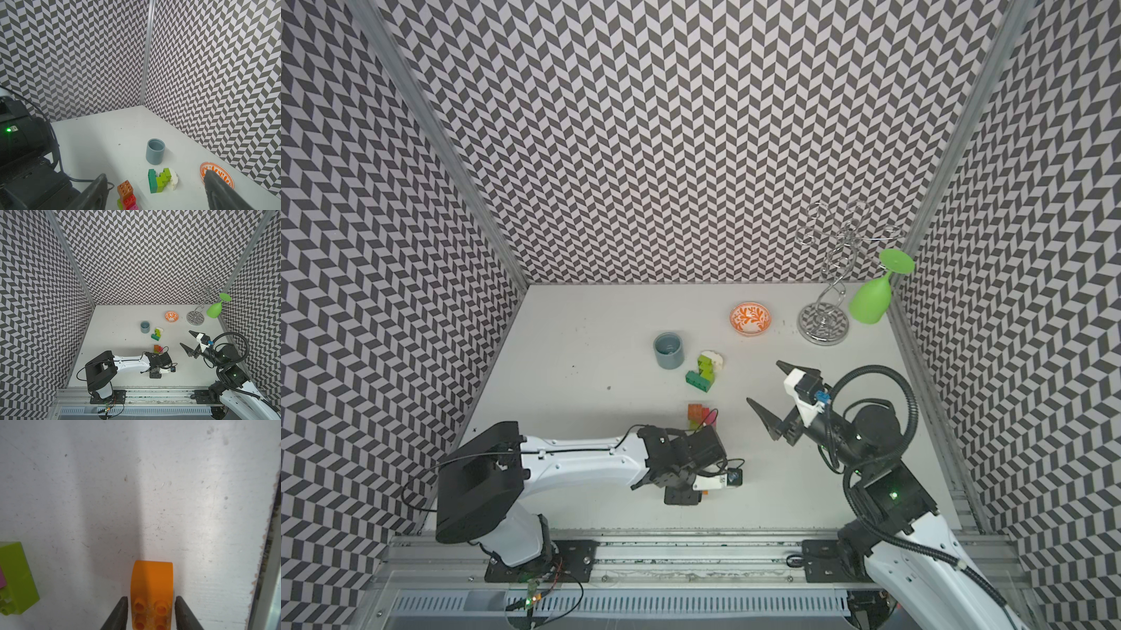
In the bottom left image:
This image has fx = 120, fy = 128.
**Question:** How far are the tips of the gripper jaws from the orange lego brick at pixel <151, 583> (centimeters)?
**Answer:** Roughly 2.4 centimeters.

